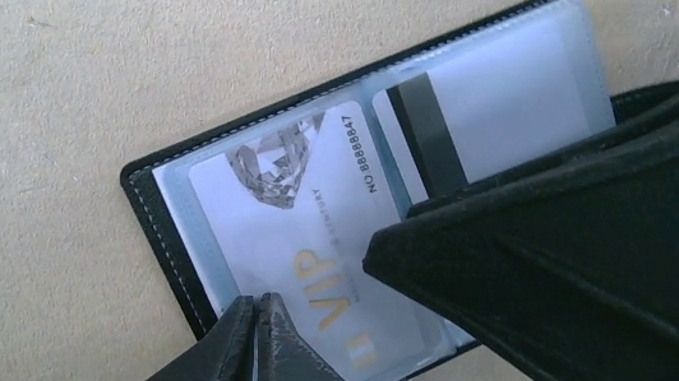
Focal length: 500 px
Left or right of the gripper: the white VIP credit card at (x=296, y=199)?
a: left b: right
b
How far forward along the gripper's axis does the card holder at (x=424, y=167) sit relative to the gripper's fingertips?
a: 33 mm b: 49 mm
a
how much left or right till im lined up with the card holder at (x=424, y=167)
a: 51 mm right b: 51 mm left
a
